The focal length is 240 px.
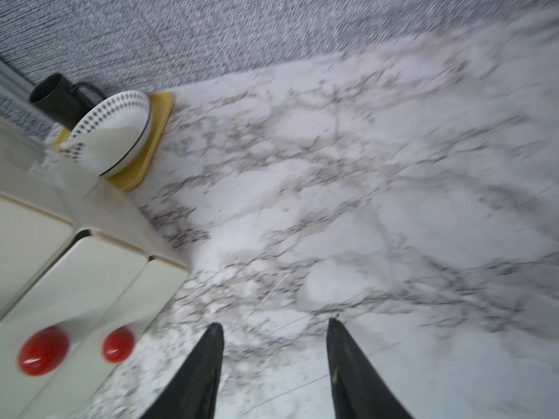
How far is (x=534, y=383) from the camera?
19.1cm

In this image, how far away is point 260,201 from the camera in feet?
1.078

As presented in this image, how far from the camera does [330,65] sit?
1.320 feet

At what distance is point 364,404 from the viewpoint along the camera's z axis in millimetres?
64

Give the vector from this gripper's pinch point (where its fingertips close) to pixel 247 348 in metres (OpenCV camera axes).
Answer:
(-0.034, 0.091, 0.159)

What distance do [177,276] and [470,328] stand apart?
0.994ft

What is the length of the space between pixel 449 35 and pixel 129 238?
1.665 ft

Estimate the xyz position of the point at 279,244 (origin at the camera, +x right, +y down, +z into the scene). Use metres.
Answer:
(0.000, 0.041, 0.294)

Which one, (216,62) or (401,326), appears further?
(216,62)

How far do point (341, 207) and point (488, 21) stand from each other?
340 mm

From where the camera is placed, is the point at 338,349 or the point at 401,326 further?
the point at 401,326

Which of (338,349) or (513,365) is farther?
(513,365)

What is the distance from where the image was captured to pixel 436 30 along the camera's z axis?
1.150 feet

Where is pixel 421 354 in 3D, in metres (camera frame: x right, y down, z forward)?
(0.127, 0.120, 0.215)

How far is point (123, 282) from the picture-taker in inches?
8.98

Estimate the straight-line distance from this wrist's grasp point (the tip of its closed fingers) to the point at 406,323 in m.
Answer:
0.186

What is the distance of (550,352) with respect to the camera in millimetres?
195

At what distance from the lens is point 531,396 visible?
7.40 inches

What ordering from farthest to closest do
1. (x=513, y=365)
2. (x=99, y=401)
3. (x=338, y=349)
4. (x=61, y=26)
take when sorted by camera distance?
1. (x=61, y=26)
2. (x=99, y=401)
3. (x=513, y=365)
4. (x=338, y=349)

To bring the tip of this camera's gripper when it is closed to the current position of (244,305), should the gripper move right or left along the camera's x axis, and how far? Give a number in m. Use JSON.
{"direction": "left", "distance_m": 0.041}

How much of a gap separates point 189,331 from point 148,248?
106 mm

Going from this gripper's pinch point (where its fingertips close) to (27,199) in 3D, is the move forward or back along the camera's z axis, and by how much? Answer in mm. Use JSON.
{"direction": "forward", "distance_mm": 47}

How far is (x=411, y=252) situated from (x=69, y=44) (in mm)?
710

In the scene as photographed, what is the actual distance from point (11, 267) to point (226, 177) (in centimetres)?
24.5

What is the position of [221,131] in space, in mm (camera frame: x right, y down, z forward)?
(-104, -131, 413)

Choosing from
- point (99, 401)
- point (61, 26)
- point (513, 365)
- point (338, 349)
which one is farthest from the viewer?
point (61, 26)

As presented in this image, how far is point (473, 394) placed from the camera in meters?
0.196
